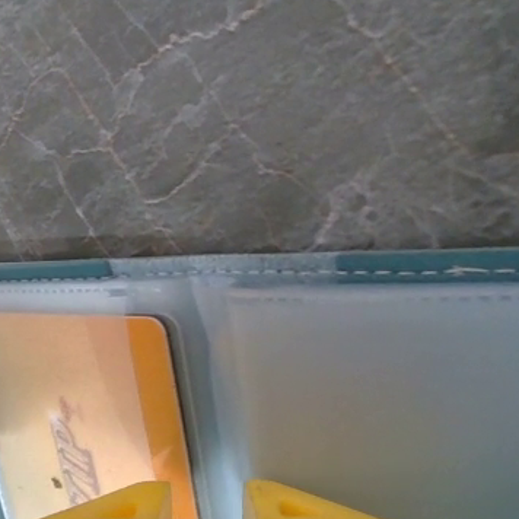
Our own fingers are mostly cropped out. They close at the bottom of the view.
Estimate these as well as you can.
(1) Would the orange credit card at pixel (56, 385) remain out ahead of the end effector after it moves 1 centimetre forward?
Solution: Yes
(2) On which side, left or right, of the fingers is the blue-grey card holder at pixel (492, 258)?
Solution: Right
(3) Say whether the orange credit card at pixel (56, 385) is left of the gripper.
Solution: Yes
